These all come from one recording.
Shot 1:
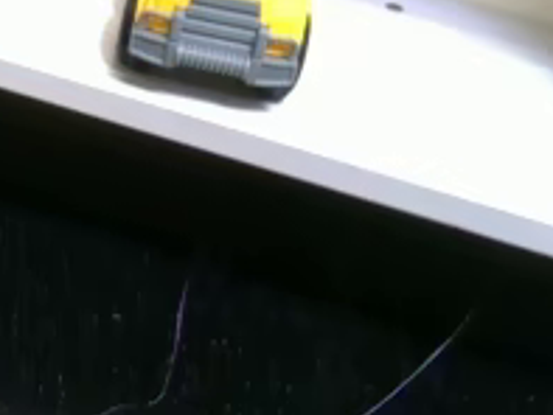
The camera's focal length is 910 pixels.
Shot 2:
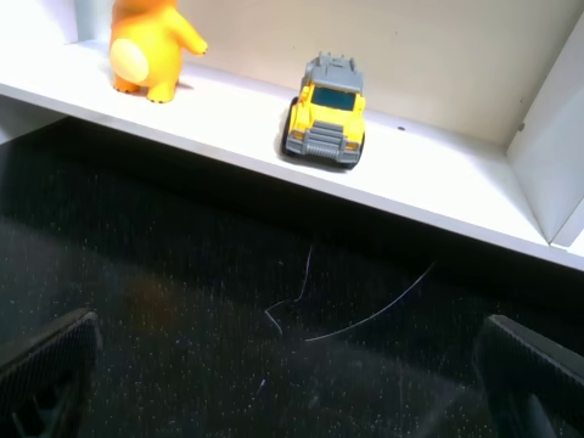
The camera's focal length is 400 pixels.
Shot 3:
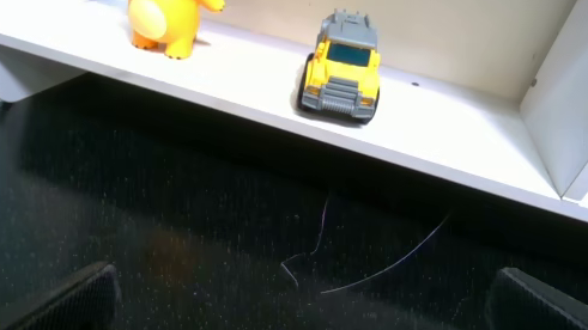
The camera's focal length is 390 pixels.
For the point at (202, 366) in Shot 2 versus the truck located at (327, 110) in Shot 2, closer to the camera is the point at (202, 366) in Shot 2.
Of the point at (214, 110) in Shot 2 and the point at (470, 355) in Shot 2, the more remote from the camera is the point at (214, 110) in Shot 2.
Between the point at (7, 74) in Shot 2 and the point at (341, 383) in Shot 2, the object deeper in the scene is the point at (7, 74) in Shot 2.
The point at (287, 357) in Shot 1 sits 35.8 cm from the camera.
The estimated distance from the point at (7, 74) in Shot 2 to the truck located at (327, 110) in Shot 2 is 31.5 cm.
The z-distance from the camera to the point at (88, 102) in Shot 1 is 30.9 cm.
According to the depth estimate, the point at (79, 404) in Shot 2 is 8.9 cm from the camera.
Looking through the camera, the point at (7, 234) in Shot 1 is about 37.2 cm away.
